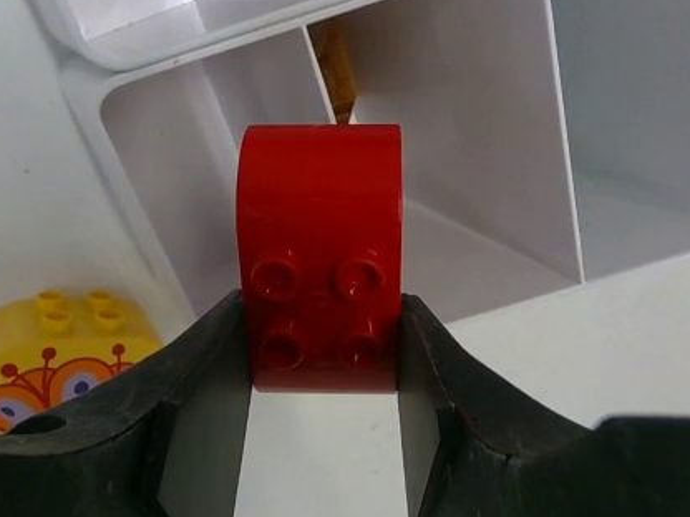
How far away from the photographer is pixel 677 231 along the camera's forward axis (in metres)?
0.192

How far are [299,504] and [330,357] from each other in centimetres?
21.0

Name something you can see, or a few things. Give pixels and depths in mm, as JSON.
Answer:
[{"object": "container", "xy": [554, 113], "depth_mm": 159}, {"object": "red brick", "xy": [320, 231], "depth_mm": 123}]

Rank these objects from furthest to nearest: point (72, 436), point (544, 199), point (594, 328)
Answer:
1. point (594, 328)
2. point (544, 199)
3. point (72, 436)

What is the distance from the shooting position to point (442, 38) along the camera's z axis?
0.602 ft

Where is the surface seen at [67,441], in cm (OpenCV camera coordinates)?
(-2.8, 1.9, 6.7)

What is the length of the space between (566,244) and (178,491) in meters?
0.132

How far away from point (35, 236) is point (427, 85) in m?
0.137

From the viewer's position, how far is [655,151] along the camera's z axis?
19.7 centimetres

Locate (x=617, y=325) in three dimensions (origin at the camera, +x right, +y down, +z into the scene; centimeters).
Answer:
(16.8, 4.1, 40.2)

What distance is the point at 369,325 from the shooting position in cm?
13.0

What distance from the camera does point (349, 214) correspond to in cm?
12.1

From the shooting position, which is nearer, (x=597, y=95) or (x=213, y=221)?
(x=597, y=95)

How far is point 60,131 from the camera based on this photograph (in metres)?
0.208

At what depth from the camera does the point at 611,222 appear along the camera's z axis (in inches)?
8.02

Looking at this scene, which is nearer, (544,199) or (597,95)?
(544,199)

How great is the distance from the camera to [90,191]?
219mm

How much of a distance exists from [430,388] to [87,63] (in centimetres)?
10.8
